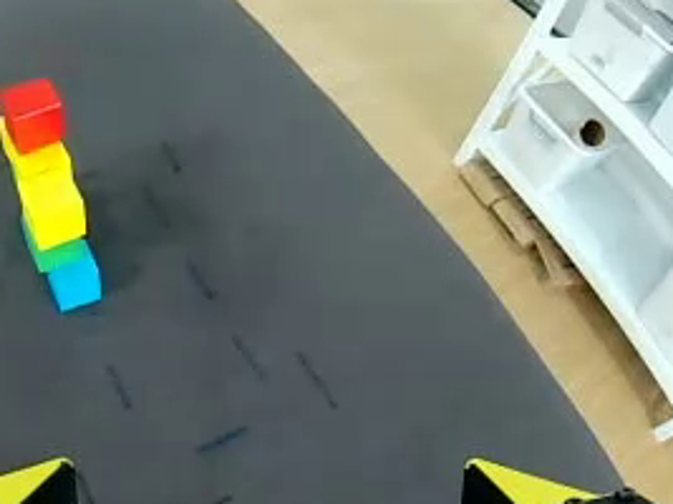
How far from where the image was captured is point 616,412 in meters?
1.340

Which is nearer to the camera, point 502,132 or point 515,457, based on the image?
point 515,457

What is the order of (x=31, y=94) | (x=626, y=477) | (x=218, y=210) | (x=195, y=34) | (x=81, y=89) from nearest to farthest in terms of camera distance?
(x=31, y=94) < (x=218, y=210) < (x=81, y=89) < (x=195, y=34) < (x=626, y=477)

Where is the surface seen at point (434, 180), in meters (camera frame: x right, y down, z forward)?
(0.312, -0.228, 1.663)

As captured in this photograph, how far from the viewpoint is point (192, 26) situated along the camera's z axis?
552 mm

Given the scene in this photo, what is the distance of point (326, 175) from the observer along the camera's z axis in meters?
0.462

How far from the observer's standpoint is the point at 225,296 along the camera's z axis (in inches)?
14.17

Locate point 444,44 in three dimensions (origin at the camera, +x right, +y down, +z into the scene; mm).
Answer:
(502, -945, 2263)

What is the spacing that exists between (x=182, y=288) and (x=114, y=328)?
0.056m

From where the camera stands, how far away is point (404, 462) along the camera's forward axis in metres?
0.325

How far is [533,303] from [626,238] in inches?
15.97

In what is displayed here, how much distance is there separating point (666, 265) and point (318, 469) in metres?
1.636

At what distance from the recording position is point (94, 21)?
0.513 m

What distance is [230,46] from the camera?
544mm

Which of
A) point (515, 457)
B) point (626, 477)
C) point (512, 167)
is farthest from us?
point (512, 167)

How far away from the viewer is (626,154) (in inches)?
64.68

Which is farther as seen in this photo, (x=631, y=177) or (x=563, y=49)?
(x=631, y=177)

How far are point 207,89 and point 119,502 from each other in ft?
1.241

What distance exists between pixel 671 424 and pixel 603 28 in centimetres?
111.8

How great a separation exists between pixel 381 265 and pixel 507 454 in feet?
0.571

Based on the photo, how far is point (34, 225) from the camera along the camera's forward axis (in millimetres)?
263

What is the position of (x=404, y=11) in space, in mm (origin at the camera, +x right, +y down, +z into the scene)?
(339, -1146, 2346)
